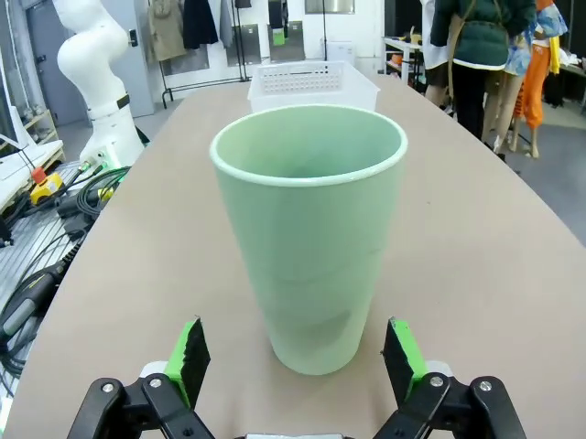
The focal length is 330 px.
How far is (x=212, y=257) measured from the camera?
320mm

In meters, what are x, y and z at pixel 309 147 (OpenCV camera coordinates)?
(0.008, -0.048, 0.187)

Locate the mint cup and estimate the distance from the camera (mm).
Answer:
(311, 248), 130 mm

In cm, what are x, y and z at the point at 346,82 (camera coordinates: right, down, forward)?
(11.8, -34.1, 71.0)

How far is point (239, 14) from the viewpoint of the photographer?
3195 millimetres

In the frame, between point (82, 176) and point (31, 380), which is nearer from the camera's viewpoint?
point (31, 380)

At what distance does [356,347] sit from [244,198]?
146mm

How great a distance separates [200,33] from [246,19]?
0.55 m

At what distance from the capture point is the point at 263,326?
0.835 ft

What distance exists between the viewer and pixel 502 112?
181.7cm

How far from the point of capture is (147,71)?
127.18 inches

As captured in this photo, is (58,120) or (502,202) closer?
(502,202)

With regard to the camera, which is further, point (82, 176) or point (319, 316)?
point (82, 176)

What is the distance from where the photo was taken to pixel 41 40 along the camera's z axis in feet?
9.55

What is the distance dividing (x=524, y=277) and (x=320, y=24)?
387.6cm

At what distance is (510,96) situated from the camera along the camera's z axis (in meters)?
1.70

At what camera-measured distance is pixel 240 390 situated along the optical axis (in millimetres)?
212

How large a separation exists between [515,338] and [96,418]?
27.9cm
